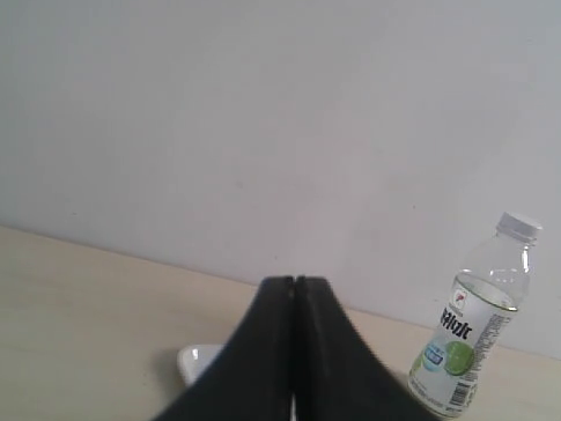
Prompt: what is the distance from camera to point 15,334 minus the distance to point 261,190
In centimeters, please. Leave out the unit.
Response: -20.4

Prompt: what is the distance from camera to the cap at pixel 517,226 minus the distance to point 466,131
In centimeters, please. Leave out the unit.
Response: -17.8

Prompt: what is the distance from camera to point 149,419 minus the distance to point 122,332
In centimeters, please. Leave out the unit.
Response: -9.1

